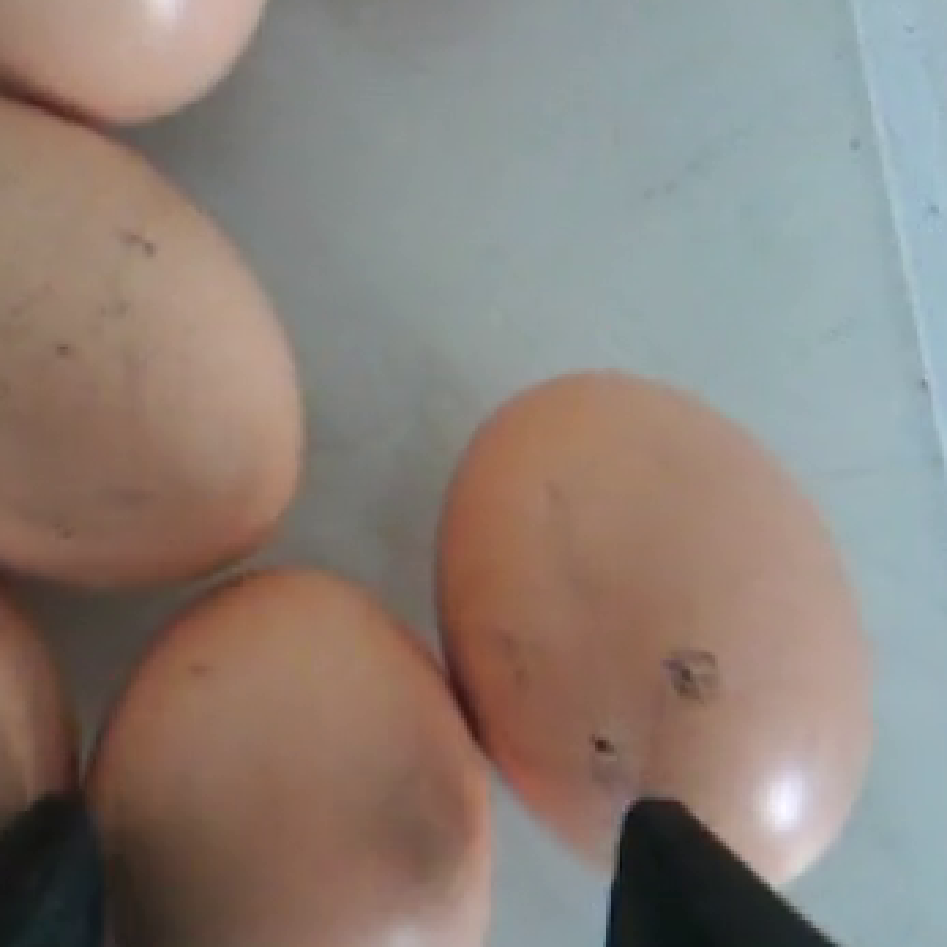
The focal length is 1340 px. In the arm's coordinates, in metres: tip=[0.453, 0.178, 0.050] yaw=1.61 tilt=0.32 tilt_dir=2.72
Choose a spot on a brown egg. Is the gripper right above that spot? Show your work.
Brown egg: pixel (296, 852)
Spot straight below the gripper: (357, 874)
Error right in the image ≈ -0.006 m
Error up in the image ≈ 0.002 m
Image right, in the arm's axes = (cos(yaw), sin(yaw)) = (cos(1.61), sin(1.61)) = (-0.039, 0.999)
Image up, in the arm's axes = (-sin(yaw), cos(yaw)) = (-0.999, -0.039)
Move = error right × image right + error up × image up = -0.006 × (-0.039, 0.999) + 0.002 × (-0.999, -0.039) = (-0.002, -0.006) m
Target = tip + move = (0.453, 0.178) + (-0.002, -0.006) = (0.451, 0.172) m
Length of the move = √((-0.002)² + (-0.006)²) = 0.006 m
Lined up (within 0.02 m)? 0.006 < 0.02, so yes
